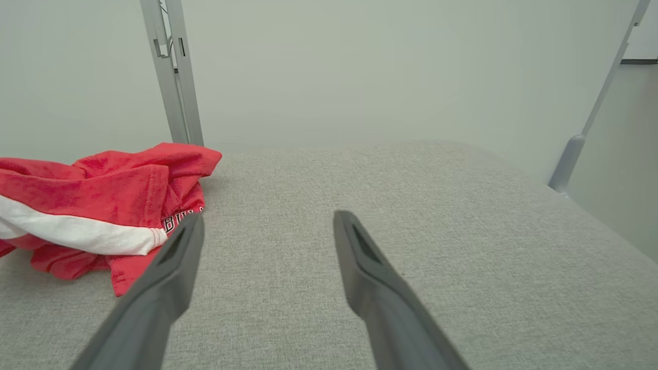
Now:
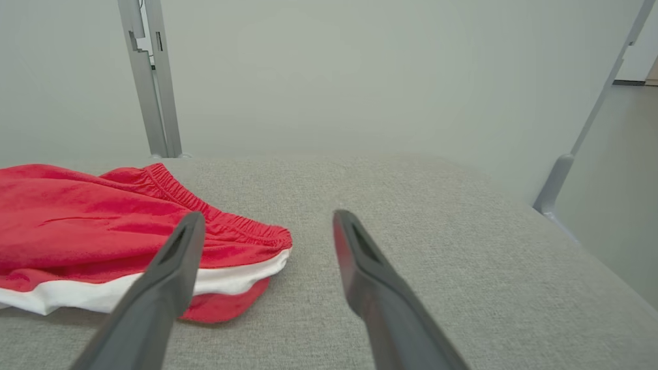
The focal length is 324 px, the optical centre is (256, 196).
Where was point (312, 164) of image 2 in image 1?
[336, 153]
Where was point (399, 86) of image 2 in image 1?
[411, 76]
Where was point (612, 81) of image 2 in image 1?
[619, 64]
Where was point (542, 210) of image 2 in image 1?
[555, 187]
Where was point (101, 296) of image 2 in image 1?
hidden
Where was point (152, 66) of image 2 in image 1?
[175, 70]
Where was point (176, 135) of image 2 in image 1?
[198, 132]
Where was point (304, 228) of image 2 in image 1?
[338, 208]
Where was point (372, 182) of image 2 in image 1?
[394, 166]
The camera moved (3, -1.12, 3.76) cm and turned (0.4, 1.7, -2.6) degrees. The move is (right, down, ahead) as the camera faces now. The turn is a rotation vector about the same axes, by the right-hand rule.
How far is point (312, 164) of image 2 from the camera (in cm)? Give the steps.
Same point in image 1: (336, 153)
Lens distortion: small
With the camera's turn undone = (336, 153) rotated by (-0.4, -1.7, 2.6) degrees = (328, 159)
Disparity in x = 328 - 312 = 16 px
Pixels from centre = 328 - 256 = 72 px
Depth = (focal length × move right - pixels from centre × move ahead) / disparity = (324 × 3 - 72 × 3.76) / 16 = (972 - 270.72) / 16 = 701.28 / 16 = 43.8 cm
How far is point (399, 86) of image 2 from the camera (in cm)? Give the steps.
Same point in image 1: (411, 76)
Lens distortion: small
With the camera's turn undone = (411, 76) rotated by (-0.4, -1.7, 2.6) degrees = (404, 87)
Disparity in x = 404 - 399 = 5 px, too small to triangulate
Depth by eye ≈ 69.4 cm
